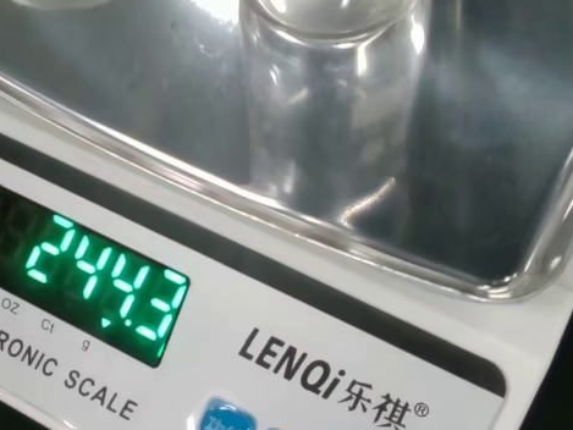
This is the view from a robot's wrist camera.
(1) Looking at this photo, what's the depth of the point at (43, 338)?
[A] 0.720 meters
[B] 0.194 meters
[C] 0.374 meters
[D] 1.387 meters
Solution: B
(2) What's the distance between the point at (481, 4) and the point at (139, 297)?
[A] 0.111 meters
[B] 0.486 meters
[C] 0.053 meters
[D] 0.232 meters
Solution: A
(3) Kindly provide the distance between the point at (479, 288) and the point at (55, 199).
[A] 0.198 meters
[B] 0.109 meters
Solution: B
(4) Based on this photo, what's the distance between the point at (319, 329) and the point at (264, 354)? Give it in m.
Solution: 0.015 meters
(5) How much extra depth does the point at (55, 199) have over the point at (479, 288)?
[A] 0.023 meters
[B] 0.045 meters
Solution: B
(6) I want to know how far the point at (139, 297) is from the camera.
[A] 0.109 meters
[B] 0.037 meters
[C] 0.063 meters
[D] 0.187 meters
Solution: D
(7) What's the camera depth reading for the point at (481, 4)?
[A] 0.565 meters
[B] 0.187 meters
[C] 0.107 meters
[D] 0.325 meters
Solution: B
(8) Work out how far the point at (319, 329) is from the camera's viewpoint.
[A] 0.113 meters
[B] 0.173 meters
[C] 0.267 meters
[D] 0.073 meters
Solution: B
